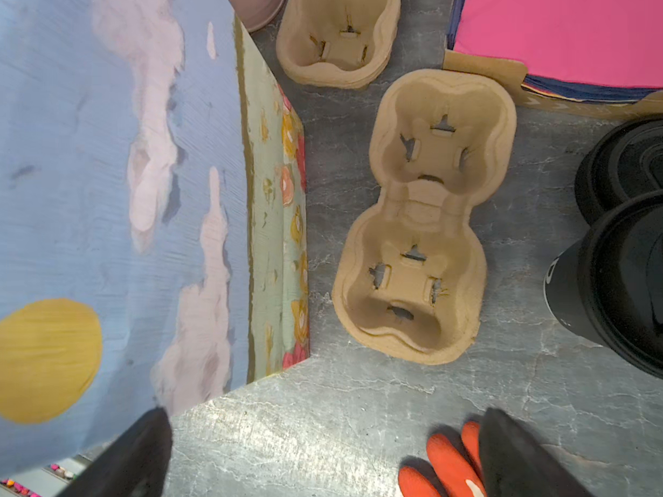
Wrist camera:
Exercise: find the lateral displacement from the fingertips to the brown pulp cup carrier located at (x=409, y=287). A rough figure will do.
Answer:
3 in to the right
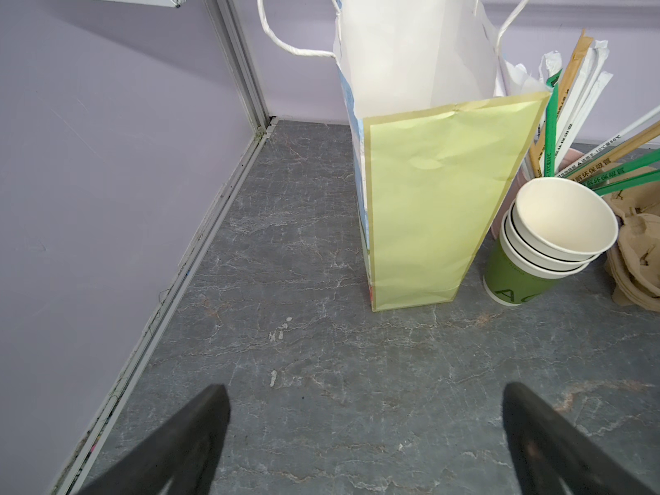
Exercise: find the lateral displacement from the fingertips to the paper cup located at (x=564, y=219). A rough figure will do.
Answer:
9 in to the right
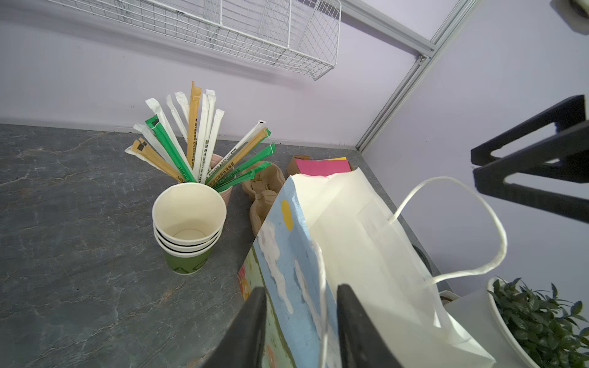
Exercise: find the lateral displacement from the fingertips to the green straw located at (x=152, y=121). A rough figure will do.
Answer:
6 in to the left
